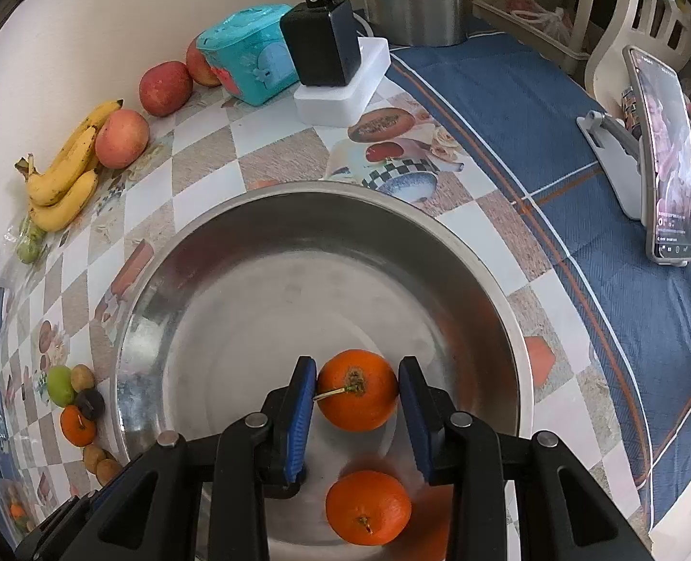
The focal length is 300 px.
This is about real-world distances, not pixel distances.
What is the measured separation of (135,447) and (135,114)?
32.6cm

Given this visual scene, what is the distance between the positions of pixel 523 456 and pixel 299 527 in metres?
0.134

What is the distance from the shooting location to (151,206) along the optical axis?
0.722ft

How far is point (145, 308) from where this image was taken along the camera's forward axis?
0.156 metres

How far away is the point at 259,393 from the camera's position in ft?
0.503

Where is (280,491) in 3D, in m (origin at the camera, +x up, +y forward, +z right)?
(-0.105, 0.117, -0.033)

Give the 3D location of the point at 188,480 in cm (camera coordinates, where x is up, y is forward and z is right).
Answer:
(-5.5, 5.9, -4.4)

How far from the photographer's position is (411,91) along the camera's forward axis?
0.211m

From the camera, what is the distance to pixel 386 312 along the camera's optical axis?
0.153 m

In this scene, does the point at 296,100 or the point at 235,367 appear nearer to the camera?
the point at 235,367

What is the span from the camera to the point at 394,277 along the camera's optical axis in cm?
15.5

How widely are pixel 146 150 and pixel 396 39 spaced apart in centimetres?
31.0

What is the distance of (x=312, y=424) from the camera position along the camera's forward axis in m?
0.143

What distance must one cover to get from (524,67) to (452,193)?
21.8 centimetres

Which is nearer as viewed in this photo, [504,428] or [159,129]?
[504,428]

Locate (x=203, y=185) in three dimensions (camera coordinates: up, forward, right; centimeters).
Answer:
(7.8, 21.2, -11.6)

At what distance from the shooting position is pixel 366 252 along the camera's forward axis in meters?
0.160

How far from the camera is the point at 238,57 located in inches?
7.15

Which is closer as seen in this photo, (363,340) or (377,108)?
(363,340)

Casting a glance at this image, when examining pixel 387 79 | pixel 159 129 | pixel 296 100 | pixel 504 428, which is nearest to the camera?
pixel 504 428

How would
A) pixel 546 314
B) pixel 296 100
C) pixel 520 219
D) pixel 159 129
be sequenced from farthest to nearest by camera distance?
pixel 159 129 > pixel 296 100 > pixel 520 219 > pixel 546 314

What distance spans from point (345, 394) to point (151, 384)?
13.7 centimetres

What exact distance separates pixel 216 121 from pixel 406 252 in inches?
9.36
